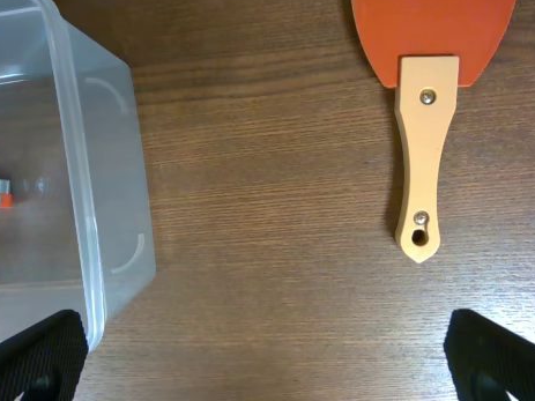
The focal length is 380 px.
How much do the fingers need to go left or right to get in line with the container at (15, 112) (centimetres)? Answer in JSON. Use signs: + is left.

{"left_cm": 19.2}

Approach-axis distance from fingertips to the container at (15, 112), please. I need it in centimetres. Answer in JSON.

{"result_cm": 21.6}

